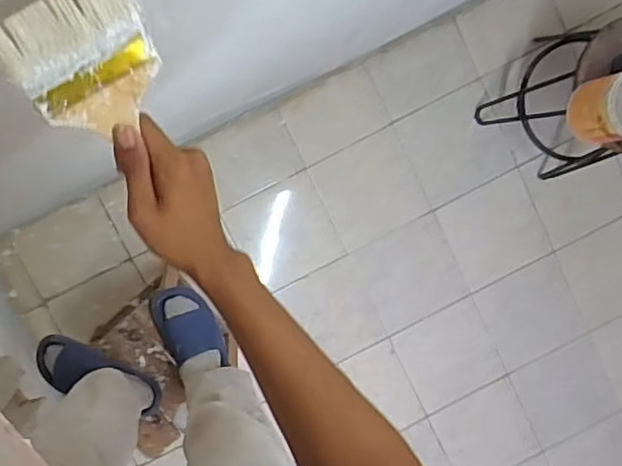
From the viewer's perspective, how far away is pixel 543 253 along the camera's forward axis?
7.031 feet

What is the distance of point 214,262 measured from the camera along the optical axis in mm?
491

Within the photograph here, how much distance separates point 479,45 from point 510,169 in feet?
1.298

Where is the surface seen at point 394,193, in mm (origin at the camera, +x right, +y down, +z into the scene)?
(253, -118, 2072)

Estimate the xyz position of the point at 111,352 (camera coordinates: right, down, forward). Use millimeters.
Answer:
(-444, 266, 1337)

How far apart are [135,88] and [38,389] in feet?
4.512

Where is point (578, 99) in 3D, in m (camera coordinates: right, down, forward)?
(0.626, -0.311, 1.632)

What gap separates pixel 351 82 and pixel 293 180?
13.36 inches

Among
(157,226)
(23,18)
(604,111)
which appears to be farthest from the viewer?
(604,111)

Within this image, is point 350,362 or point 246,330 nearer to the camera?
point 246,330

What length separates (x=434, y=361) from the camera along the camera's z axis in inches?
82.00

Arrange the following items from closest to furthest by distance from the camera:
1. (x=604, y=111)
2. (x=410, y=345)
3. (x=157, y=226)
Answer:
(x=157, y=226), (x=604, y=111), (x=410, y=345)

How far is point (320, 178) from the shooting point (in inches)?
79.13

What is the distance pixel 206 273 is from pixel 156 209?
0.208ft

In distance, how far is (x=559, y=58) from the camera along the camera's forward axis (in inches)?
78.32

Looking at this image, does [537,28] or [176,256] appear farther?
[537,28]

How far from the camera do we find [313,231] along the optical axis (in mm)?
2070

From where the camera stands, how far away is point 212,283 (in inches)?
19.27

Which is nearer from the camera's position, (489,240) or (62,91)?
(62,91)

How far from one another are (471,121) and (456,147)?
0.088 meters

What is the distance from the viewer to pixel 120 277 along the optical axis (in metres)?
1.849

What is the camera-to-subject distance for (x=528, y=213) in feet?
7.000

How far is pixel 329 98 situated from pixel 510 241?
75.7cm
